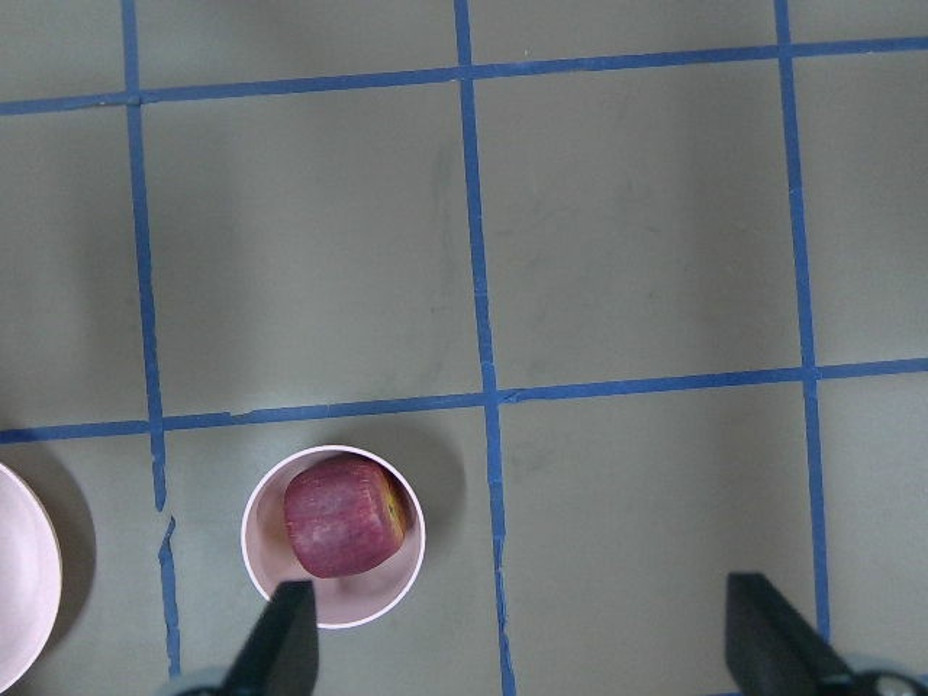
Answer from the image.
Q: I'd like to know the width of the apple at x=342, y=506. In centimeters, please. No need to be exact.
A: 8 centimeters
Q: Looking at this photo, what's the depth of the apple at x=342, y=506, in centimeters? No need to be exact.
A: 43 centimeters
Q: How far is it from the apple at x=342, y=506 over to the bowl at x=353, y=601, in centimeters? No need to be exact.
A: 8 centimeters
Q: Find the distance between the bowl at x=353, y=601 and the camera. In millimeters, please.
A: 459 millimeters
